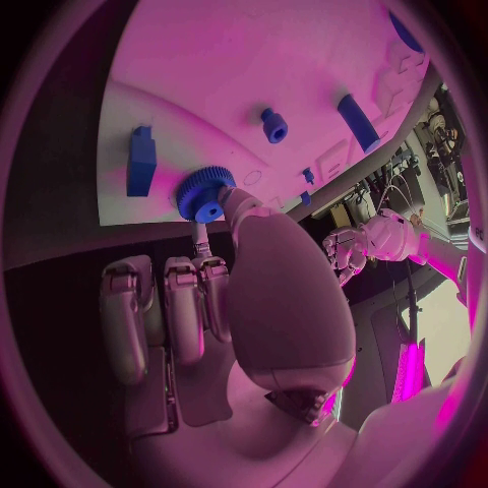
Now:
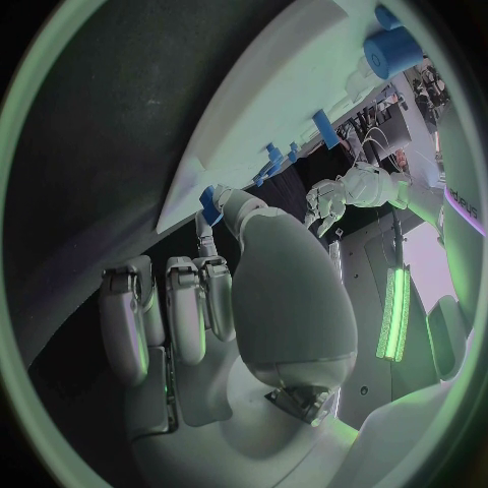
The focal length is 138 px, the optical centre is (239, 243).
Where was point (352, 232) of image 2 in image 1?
[359, 301]
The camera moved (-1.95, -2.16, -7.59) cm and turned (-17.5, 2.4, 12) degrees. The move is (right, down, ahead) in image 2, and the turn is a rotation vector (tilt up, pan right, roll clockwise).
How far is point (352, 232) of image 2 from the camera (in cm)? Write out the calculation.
Match in image 1: (359, 301)
Lens distortion: too large to triangulate
Depth by eye ~ 229.9 cm
